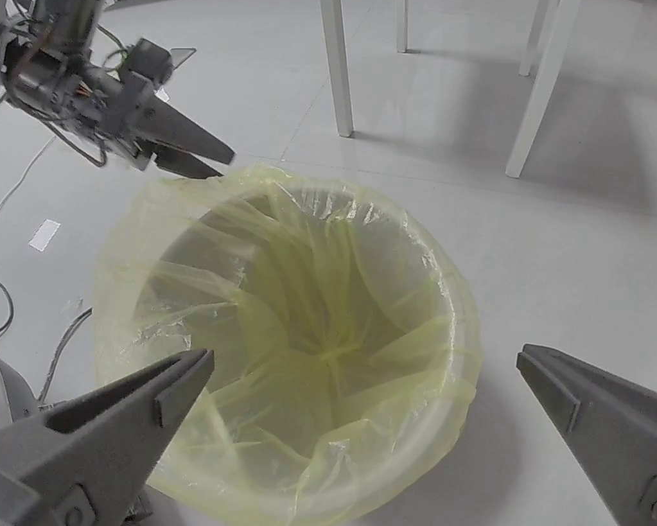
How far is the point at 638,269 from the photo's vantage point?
40.2 cm

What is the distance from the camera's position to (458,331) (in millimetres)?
195

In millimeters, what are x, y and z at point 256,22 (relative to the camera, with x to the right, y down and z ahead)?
(-279, -838, 980)

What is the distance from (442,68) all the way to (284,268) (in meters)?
0.709

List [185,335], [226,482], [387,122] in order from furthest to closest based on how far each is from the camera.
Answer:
1. [387,122]
2. [185,335]
3. [226,482]

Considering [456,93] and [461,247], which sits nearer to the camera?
[461,247]

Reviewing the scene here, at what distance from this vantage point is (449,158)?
1.849ft

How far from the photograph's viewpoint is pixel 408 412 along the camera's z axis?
0.184 m

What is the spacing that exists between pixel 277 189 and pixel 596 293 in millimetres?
468

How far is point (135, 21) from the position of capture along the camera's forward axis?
1.248 m

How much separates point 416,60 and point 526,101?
12.03 inches

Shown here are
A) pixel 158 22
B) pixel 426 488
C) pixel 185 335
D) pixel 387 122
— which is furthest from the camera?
pixel 158 22

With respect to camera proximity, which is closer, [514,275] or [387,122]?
[514,275]

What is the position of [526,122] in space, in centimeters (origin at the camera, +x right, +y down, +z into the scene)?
(30.4, -20.3, 42.2)

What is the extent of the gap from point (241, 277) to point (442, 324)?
0.152 m

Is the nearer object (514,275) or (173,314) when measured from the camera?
(173,314)

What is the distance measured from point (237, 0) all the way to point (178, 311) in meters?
1.512

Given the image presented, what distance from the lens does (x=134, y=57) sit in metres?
0.223

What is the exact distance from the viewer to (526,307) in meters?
0.421

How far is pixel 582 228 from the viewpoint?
1.487 feet

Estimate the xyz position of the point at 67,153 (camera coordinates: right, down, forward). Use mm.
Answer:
(-722, -257, 750)

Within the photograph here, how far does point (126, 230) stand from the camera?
0.257m

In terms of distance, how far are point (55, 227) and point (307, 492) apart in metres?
0.764
